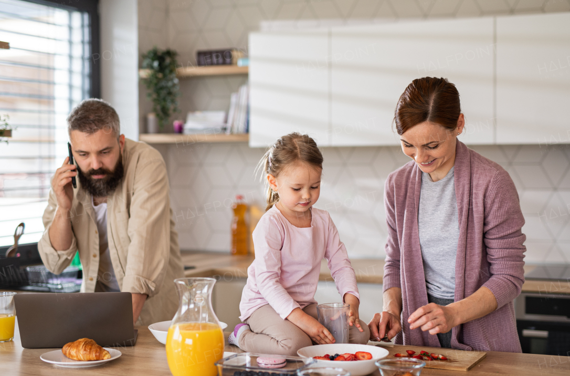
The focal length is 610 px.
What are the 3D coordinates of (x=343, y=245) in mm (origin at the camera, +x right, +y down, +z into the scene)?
(159, 156, 1658)

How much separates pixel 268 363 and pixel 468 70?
85.5 inches

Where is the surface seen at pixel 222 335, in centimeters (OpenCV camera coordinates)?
(-13, 32, 132)

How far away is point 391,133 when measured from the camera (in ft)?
10.3

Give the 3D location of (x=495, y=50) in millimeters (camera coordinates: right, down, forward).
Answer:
(1030, -671, 2965)

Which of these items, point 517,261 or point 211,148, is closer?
point 517,261

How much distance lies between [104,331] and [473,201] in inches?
42.3

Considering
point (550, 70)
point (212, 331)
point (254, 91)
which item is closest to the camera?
point (212, 331)

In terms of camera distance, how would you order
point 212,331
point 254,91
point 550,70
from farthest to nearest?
point 254,91 → point 550,70 → point 212,331

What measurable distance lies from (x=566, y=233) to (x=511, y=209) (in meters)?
1.77

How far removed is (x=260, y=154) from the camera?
386cm

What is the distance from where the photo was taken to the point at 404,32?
3106 millimetres

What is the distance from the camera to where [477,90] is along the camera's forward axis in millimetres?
3000

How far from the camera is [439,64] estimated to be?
3.05 meters

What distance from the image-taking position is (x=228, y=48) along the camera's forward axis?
12.7 ft

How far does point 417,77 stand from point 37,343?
2198 mm

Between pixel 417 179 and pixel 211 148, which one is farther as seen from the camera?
pixel 211 148

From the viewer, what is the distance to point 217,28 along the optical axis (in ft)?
12.9

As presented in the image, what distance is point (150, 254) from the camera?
1.98m

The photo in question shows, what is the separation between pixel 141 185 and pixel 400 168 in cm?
87

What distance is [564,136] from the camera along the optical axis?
2.89 m

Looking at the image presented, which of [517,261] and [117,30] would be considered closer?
[517,261]

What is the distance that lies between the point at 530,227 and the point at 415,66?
1.09 m
